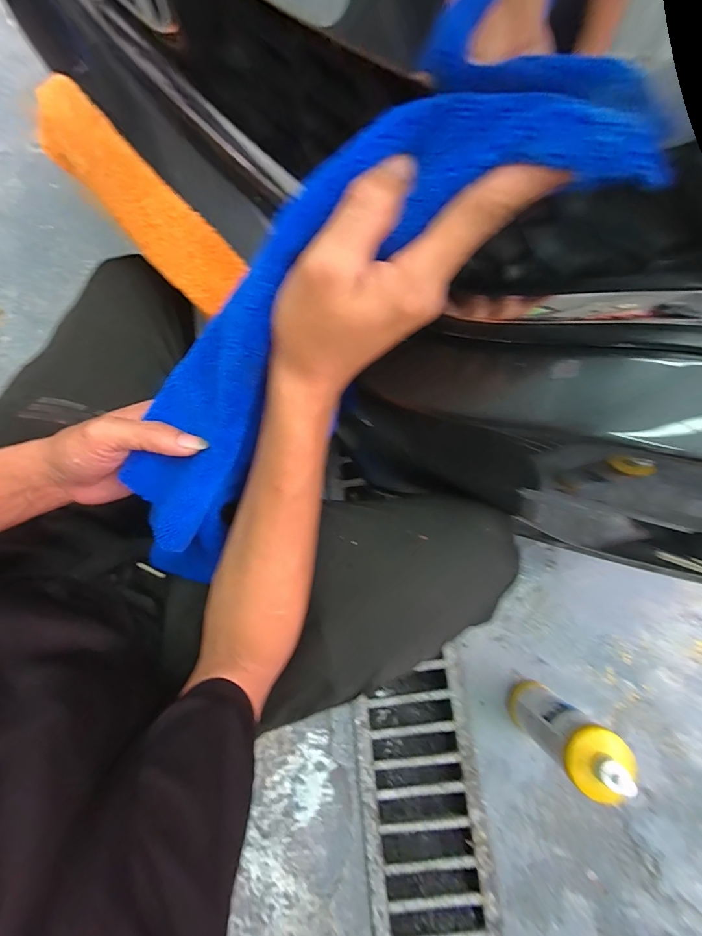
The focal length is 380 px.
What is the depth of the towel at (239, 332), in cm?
23.5
